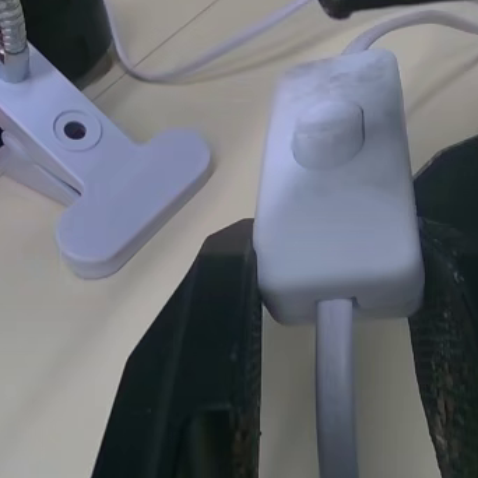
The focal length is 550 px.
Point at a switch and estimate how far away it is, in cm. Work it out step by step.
Position in the image: (337, 187)
Edge pixels: (258, 194), (413, 180)
Apparent size = sqrt((413 - 258)^2 + (194 - 180)^2) = 156 px
True size: about 2.6 cm
Depth = focal length * true size / apparent size = 550 * 2.6 / 156 = 9.2 cm
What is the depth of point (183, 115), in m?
0.265
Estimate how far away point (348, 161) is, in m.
0.094
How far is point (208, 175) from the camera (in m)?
0.233
